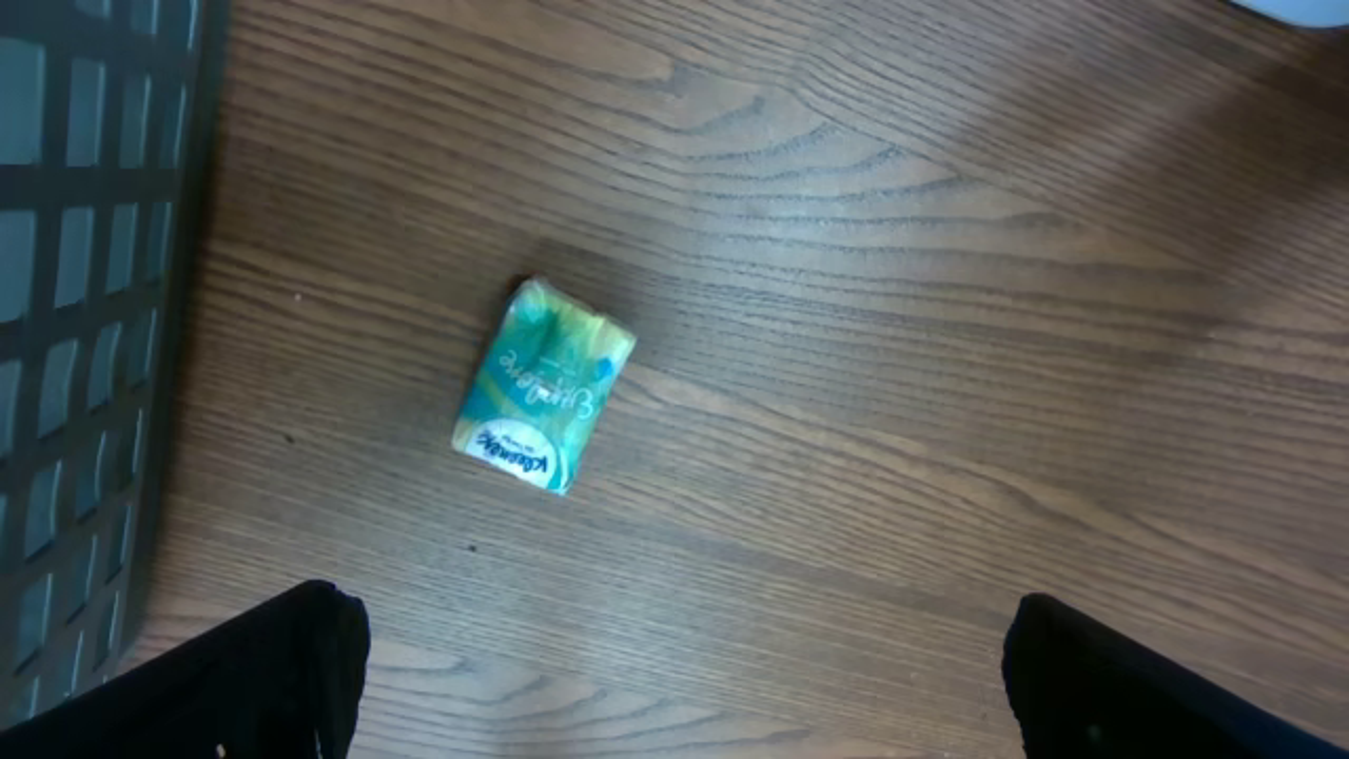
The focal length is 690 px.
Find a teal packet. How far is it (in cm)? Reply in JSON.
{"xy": [559, 351], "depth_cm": 26.3}
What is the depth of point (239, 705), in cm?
7.3
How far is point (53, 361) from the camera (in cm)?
17.9
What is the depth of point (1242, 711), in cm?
6.3
